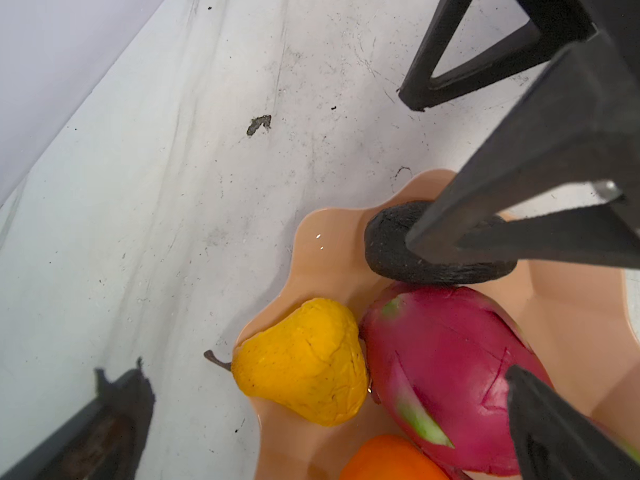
What is the full left/right, up/down, forward/back move of the jaws toward the orange, in inches? Number only. Count left and down and forward as positive.
(-1.2, +4.6, +1.5)
How far ahead, along the approach direction, is the fruit bowl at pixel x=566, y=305 from the gripper fingers, in inches? Number only.
4.1
Does the dragon fruit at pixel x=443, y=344 appear on the right-hand side relative to the gripper? (yes/no)
Yes
am I lined up on the yellow pear to within 1.6 in
(yes/no)
No
Where's the fruit bowl relative to the claw, left or right?
right
